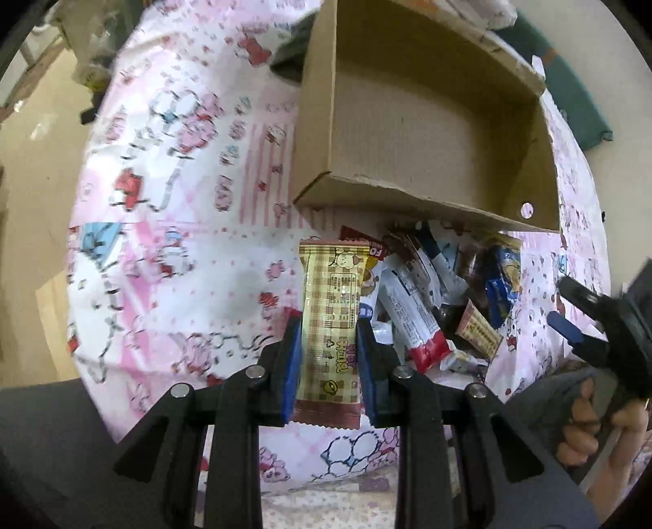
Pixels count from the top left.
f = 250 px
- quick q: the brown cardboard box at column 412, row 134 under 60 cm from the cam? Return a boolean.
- true
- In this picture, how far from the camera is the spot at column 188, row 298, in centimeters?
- 16.7 cm
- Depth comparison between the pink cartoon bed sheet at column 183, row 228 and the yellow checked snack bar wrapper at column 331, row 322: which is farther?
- the pink cartoon bed sheet
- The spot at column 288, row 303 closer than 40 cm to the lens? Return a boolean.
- true
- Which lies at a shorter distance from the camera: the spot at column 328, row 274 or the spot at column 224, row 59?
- the spot at column 328, row 274
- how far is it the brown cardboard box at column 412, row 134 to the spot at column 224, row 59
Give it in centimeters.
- 23.3 cm
